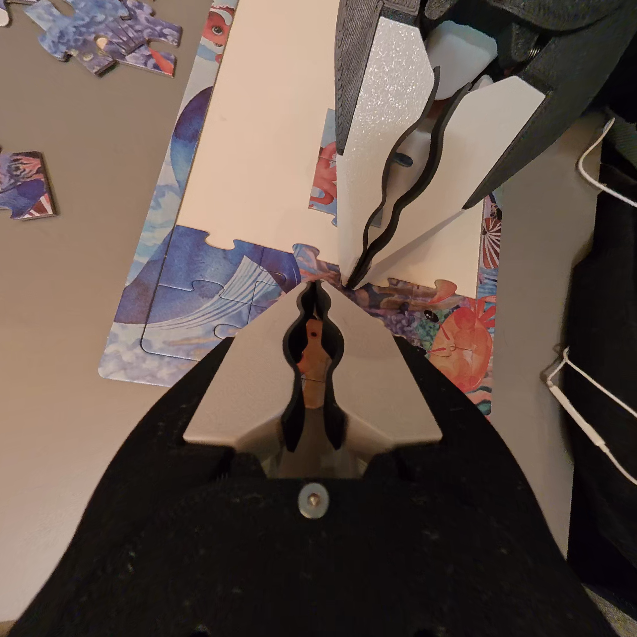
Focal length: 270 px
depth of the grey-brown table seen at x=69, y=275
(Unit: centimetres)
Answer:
12.9 cm
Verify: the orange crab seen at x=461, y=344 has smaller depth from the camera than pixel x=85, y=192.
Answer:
no
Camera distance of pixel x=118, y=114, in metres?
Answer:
0.144 m
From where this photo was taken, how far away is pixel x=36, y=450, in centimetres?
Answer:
11.7 cm
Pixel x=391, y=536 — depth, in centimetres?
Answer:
4.6 cm
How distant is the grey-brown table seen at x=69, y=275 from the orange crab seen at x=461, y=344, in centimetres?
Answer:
21.9 cm
